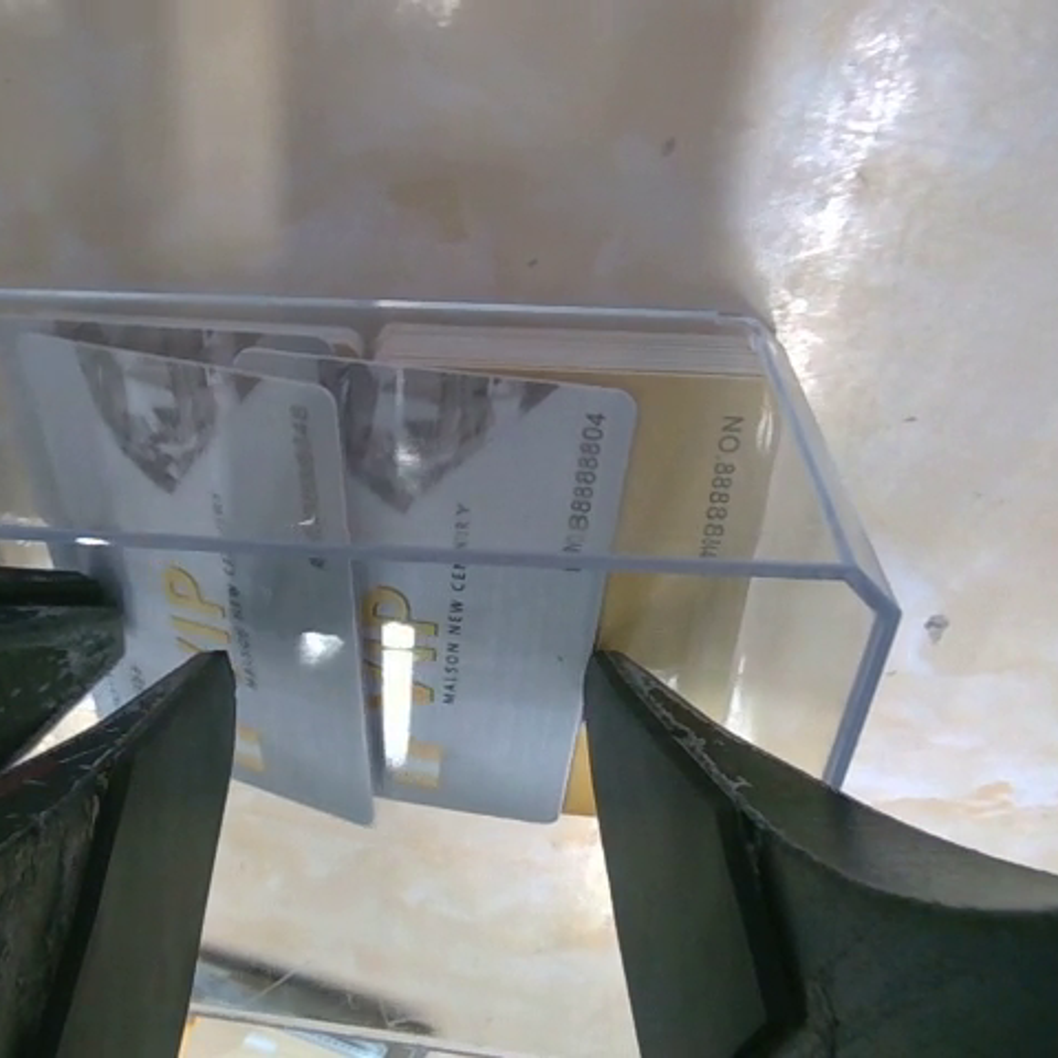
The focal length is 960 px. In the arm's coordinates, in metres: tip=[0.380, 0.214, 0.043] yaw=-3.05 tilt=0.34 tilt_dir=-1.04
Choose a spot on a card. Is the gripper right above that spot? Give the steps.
Card: at (483, 457)
Spot straight below the gripper: (411, 659)
Gap right in the image ≈ 0.009 m
Gap up in the image ≈ 0.036 m
Image right, in the arm's axes = (cos(yaw), sin(yaw)) = (cos(-3.05), sin(-3.05)) = (-0.996, -0.091)
Image up, in the arm's axes = (-sin(yaw), cos(yaw)) = (0.091, -0.996)
Move = gap right * image right + gap up * image up = 0.009 * (-0.996, -0.091) + 0.036 * (0.091, -0.996) = (-0.006, -0.037) m
Target = tip + move = (0.380, 0.214) + (-0.006, -0.037) = (0.374, 0.177) m
Length of the move = sqrt((-0.006)^2 + (-0.037)^2) = 0.037 m
Lined up (within 0.02 m)? 0.037 >= 0.02, so no
